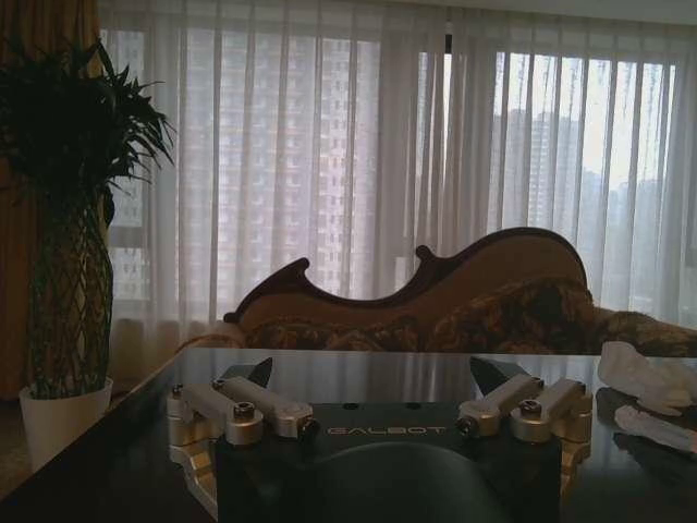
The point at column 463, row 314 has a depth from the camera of 1.77 m.
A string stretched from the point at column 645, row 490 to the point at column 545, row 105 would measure 2.73 m.
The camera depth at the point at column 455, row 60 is 2.54 m.
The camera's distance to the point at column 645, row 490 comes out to 0.33 m.
